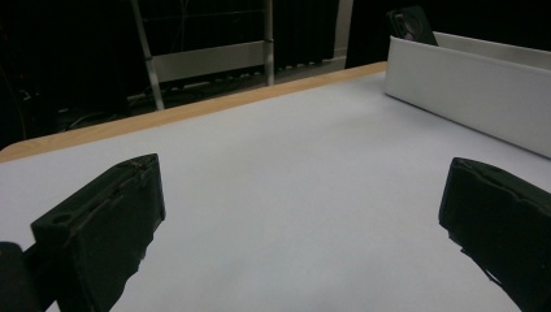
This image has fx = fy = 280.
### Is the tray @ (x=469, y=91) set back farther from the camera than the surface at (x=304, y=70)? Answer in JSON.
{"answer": false}

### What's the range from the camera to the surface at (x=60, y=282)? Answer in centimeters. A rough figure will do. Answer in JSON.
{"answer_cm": 5}

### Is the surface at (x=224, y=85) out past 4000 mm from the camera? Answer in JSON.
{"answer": false}

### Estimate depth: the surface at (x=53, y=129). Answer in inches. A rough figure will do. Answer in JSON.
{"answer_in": 62}

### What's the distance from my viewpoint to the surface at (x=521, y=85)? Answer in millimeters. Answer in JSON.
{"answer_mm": 322}

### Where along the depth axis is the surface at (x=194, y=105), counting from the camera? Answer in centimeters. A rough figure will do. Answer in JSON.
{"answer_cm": 50}

